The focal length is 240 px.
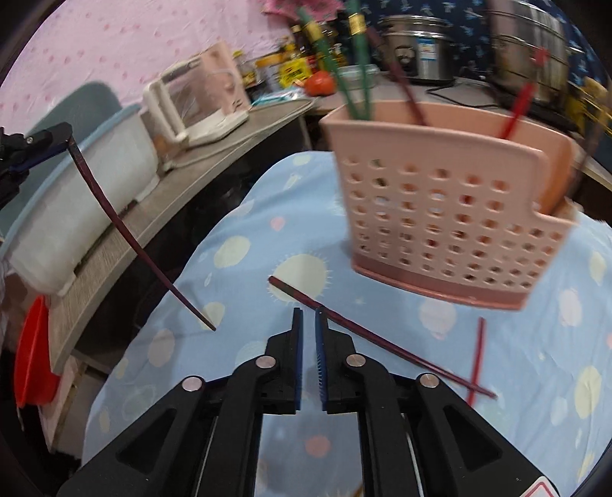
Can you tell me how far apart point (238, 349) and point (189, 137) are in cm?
49.2

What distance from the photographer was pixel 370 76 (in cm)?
53.9

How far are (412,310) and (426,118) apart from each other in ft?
0.509

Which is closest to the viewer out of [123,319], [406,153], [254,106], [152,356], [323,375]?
[323,375]

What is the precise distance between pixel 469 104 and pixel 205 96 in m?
0.688

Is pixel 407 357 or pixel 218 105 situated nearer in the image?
pixel 407 357

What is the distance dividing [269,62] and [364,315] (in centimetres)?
85.0

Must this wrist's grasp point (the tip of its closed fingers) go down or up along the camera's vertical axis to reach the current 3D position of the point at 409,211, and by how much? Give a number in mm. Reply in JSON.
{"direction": "up", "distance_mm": 66}

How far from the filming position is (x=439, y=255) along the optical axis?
0.510 feet

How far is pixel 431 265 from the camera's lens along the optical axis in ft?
0.548

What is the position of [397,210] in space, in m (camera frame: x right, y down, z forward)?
(0.060, -0.032, 0.149)

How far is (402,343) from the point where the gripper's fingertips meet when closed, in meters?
0.091

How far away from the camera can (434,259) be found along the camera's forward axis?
0.529 feet

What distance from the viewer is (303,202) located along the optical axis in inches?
12.22

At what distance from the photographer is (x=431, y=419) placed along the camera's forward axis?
49mm

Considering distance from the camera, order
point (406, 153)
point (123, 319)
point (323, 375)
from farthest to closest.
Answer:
point (123, 319), point (406, 153), point (323, 375)

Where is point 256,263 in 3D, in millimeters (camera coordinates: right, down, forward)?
(-58, 7, 268)

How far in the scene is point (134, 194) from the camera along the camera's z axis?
35.3cm

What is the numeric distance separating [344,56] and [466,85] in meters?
0.473

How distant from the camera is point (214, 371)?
194 millimetres

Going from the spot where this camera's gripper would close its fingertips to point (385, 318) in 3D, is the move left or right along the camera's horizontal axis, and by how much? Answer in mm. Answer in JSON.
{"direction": "right", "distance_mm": 65}

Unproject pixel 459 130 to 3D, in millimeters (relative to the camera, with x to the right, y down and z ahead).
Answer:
(111, -93, 129)

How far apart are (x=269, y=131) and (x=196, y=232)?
360mm

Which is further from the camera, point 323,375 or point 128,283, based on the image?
point 128,283

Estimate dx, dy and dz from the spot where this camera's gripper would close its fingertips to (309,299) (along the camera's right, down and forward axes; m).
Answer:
(0.000, 0.002, 0.090)

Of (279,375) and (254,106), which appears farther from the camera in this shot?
(254,106)

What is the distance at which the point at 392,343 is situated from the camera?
0.565 feet
